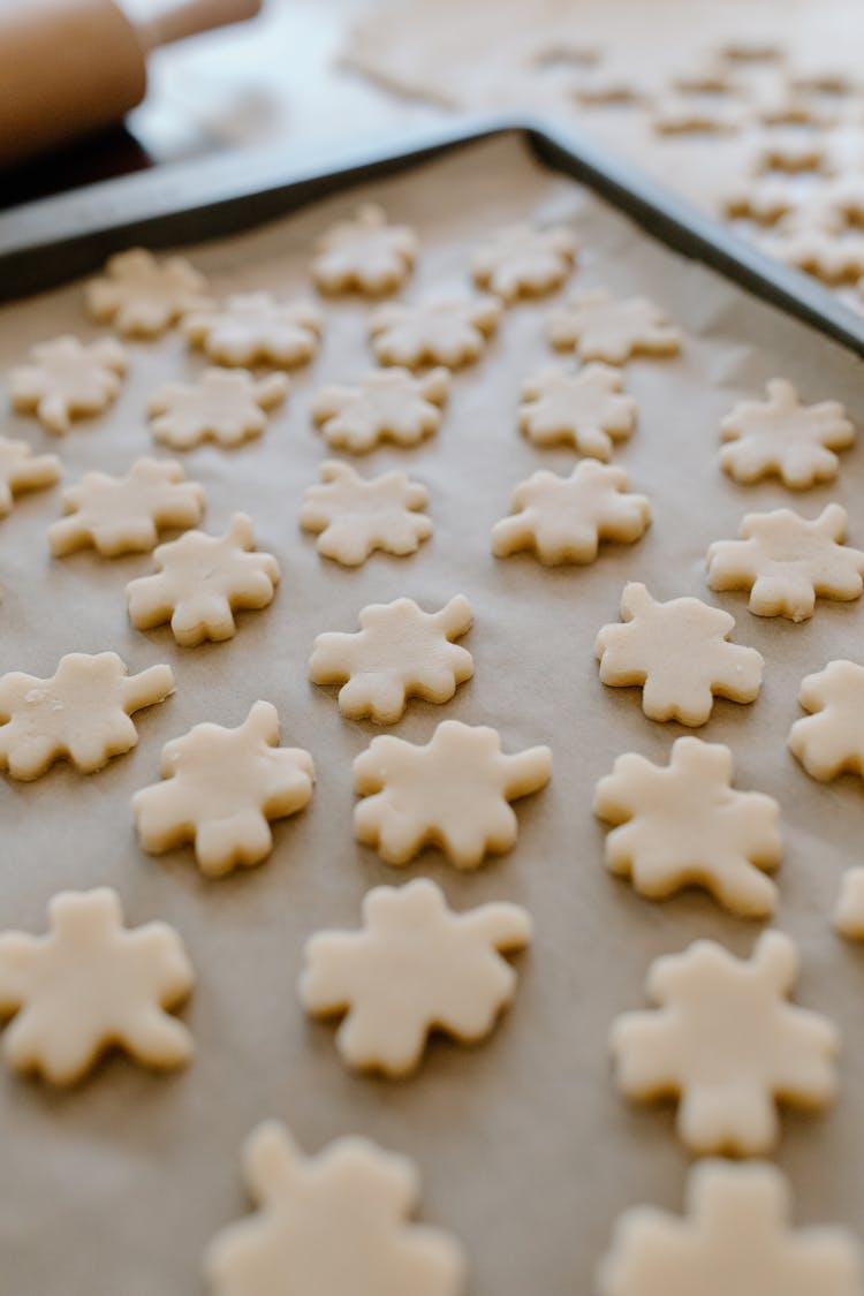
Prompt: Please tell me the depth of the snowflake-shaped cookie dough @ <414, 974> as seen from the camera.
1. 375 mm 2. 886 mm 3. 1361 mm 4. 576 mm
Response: 1. 375 mm

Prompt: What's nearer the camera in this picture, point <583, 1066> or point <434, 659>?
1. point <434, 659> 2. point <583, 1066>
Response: 2. point <583, 1066>

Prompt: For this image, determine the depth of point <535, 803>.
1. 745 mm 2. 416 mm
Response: 2. 416 mm

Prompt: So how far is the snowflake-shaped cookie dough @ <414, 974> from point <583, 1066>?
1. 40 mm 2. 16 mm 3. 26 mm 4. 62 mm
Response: 1. 40 mm

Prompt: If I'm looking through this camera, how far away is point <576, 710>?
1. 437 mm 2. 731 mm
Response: 1. 437 mm

